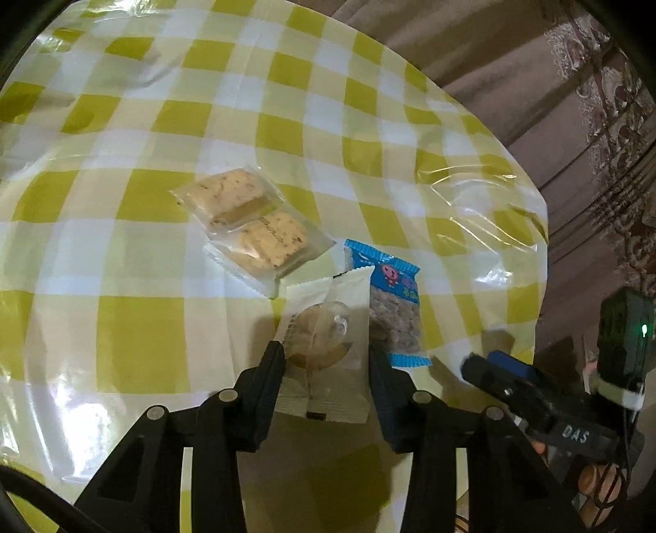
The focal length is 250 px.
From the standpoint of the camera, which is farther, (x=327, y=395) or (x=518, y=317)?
(x=518, y=317)

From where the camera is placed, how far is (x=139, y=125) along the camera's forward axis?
0.532 feet

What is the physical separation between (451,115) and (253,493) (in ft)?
1.79

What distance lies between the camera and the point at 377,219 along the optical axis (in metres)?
0.27

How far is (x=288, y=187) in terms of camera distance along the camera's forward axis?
8.83 inches

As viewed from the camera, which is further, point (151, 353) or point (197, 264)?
point (197, 264)

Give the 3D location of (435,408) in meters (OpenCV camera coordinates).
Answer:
(0.036, 0.041, 0.069)

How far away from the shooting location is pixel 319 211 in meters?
0.23

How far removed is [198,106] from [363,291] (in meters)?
0.26

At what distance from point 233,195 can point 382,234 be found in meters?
0.16

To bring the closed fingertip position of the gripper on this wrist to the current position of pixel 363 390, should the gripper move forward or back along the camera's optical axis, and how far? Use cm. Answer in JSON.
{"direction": "back", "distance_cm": 2.3}

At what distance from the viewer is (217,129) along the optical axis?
8.28 inches

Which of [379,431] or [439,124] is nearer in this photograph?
[379,431]

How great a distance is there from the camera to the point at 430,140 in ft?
1.05

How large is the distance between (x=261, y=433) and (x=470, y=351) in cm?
26.4

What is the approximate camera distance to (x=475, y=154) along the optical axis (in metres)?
0.31

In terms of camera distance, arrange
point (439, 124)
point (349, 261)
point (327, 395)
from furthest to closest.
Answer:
point (439, 124) → point (349, 261) → point (327, 395)

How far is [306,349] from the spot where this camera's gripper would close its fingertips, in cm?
1.9

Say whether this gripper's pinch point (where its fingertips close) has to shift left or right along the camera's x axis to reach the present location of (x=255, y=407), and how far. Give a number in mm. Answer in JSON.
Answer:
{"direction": "left", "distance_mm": 22}

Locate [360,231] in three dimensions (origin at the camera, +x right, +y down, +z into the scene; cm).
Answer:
(3.6, -5.0, 24.5)

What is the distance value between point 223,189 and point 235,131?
0.343ft

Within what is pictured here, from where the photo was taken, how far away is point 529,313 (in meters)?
0.28

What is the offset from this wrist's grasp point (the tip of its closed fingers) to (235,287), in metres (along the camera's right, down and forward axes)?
(-0.056, -0.031, 0.025)

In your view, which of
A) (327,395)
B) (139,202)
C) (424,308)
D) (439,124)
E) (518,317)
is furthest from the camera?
(439,124)

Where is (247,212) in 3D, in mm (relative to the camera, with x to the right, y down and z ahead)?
(-55, -50, 172)

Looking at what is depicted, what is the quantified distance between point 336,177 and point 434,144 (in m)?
0.19

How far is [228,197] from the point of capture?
0.17m
